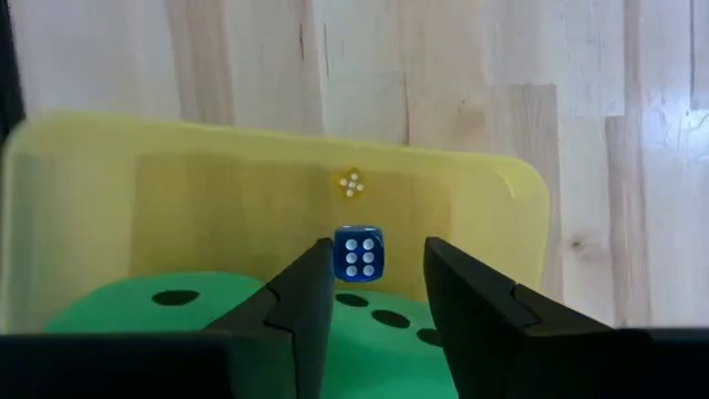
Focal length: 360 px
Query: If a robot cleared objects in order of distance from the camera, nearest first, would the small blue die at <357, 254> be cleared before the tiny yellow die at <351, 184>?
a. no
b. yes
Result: b
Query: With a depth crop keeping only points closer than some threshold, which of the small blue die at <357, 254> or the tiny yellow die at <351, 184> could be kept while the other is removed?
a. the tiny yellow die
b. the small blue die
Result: b
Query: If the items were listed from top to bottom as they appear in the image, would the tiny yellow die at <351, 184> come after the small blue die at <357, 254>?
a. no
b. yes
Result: a
